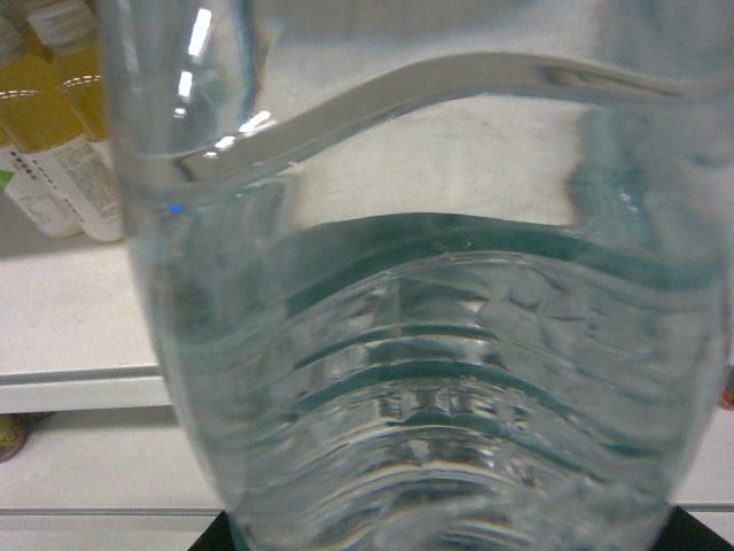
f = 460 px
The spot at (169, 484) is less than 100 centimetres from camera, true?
Yes.

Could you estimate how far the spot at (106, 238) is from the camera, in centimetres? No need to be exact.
About 42 centimetres from the camera.

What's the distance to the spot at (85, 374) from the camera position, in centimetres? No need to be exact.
About 34 centimetres from the camera.

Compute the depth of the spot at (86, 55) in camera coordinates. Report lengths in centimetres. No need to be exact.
Looks like 32 centimetres.

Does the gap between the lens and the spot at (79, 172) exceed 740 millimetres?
No.

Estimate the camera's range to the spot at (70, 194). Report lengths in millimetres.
About 388 millimetres from the camera.

